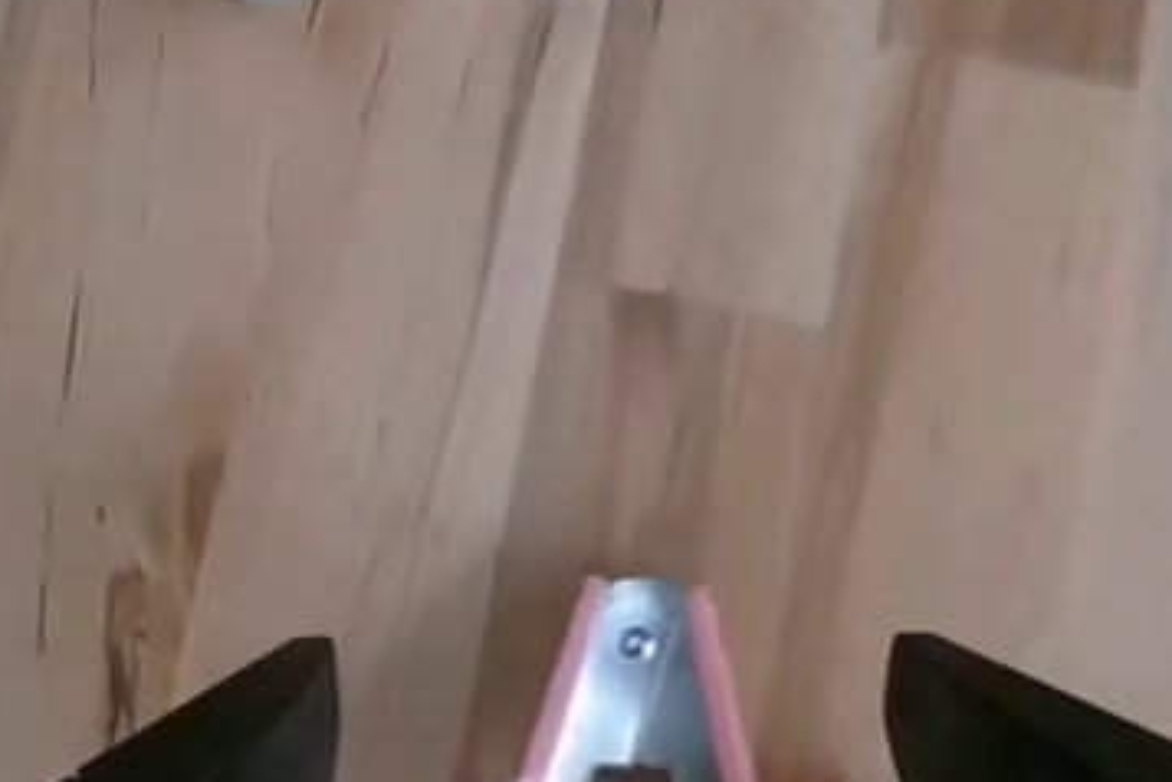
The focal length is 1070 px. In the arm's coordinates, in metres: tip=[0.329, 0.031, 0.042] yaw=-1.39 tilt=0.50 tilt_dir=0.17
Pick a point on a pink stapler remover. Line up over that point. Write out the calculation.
Pink stapler remover: pixel (635, 711)
Spot straight below the gripper: (604, 664)
Gap right in the picture ~ 0.004 m
Gap up in the picture ~ -0.007 m
Picture right, in the arm's axes = (cos(yaw), sin(yaw)) = (cos(-1.39), sin(-1.39)) = (0.180, -0.984)
Picture up, in the arm's axes = (-sin(yaw), cos(yaw)) = (0.984, 0.180)
Move = gap right * picture right + gap up * picture up = 0.004 * (0.180, -0.984) + (-0.007) * (0.984, 0.180) = (-0.006, -0.005) m
Goal = tip + move = (0.329, 0.031) + (-0.006, -0.005) = (0.323, 0.026) m
Length of the move = sqrt((-0.006)**2 + (-0.005)**2) = 0.008 m
Lined up to begin with (within 0.02 m)? 0.008 < 0.02, so yes
